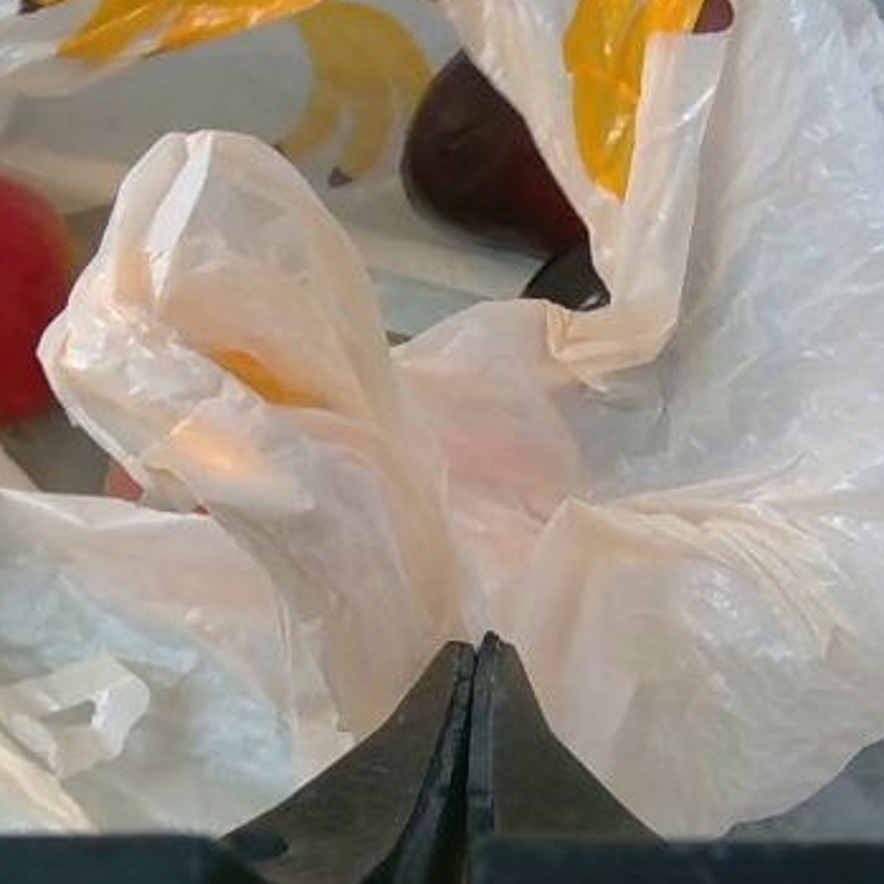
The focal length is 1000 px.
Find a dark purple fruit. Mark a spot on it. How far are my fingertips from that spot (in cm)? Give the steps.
Where the fingertips would meet: at (478, 668), depth ≈ 14.9 cm
Dark purple fruit: at (479, 181), depth ≈ 25.8 cm
Forward = object depth - fingertip depth = 25.8 - 14.9 = 10.9 cm
Right of the fingertips ≈ -0.4 cm
Down from the fingertips ≈ -11.3 cm
Distance = sqrt(forward^2 + right^2 + down^2) = sqrt(10.9^2 + (-0.4)^2 + (-11.3)^2) = 15.7 cm
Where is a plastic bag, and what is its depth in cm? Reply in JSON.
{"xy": [687, 487], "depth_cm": 18.3}
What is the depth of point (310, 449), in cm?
14.8
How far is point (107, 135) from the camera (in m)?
0.328
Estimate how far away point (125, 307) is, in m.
0.145
